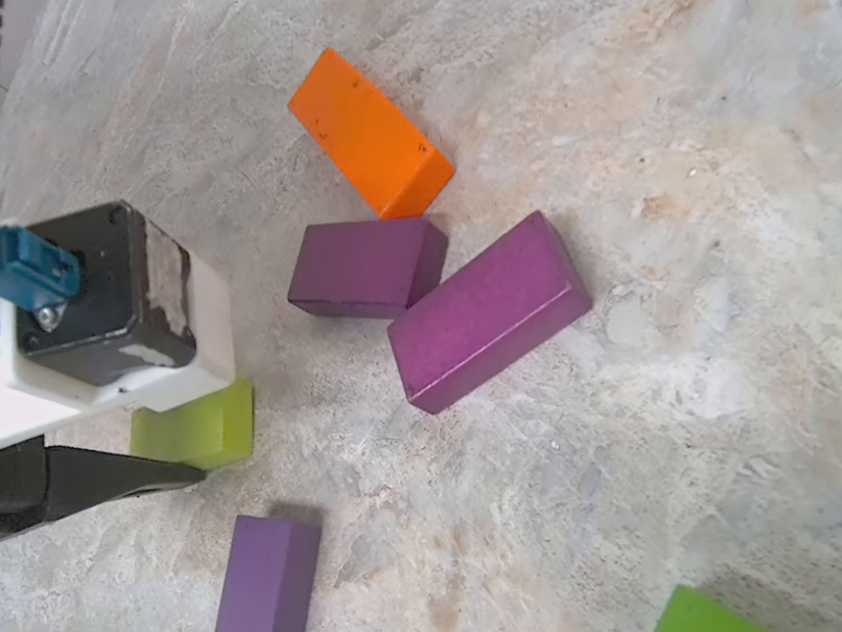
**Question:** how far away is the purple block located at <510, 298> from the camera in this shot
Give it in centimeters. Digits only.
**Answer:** 20.1

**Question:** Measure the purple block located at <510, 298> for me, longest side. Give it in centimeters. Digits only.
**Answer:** 6.2

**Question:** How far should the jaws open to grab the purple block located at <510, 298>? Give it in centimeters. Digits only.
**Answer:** 3.2

